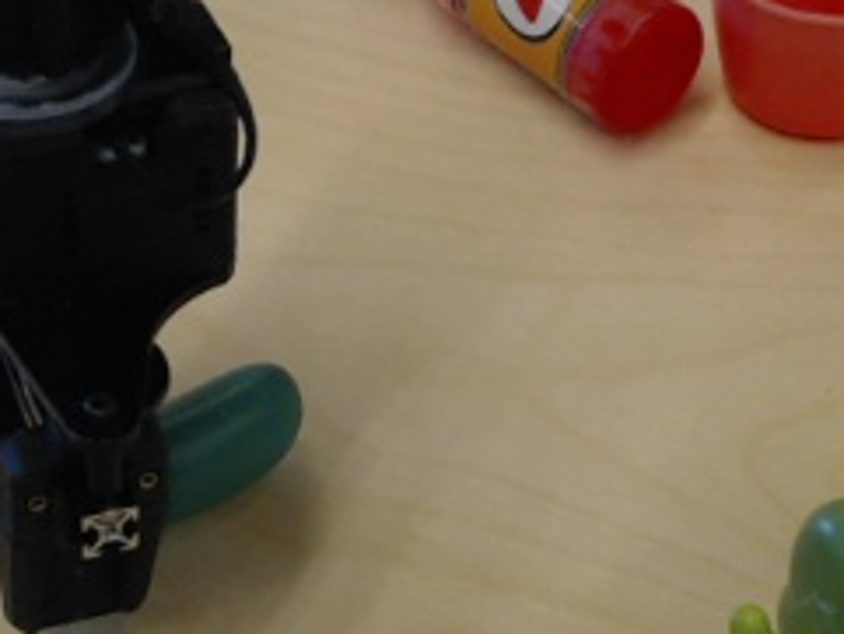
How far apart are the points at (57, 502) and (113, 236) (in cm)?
4.8
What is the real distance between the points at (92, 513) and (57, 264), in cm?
4.5
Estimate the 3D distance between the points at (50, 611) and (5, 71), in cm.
11.0
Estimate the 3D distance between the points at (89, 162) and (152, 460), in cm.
5.4
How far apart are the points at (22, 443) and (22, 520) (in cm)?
1.4
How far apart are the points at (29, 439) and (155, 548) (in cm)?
3.5
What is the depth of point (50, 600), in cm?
40.4
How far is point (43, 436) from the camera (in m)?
0.375
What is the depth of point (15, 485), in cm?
37.0
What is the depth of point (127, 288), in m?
0.385
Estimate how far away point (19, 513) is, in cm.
37.5
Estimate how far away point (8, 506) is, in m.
0.379
